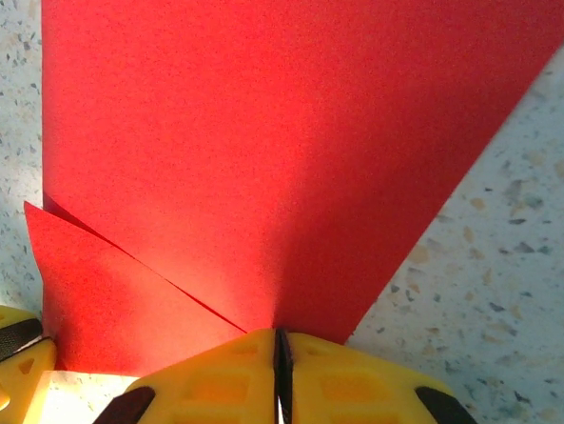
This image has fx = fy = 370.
What's the range from the camera to the spot at [213, 197] in mm? Spell it out.
=> ninety-two millimetres
Depth estimate for the spot at [168, 386], please. Give it in mm. Spell it out.
=> sixty-three millimetres
What distance separates the spot at [315, 31] from the camera in mm? Spell it out.
=> seventy millimetres
Check: the spot at [308, 350] nearer than 200 millimetres to camera? Answer yes or no.
=> yes
i need the depth for the spot at [152, 314]
Give it in mm. Spell it out.
=> one hundred fourteen millimetres
Depth estimate for the spot at [443, 189], please. Give it in mm. Spell it out.
=> sixty-seven millimetres
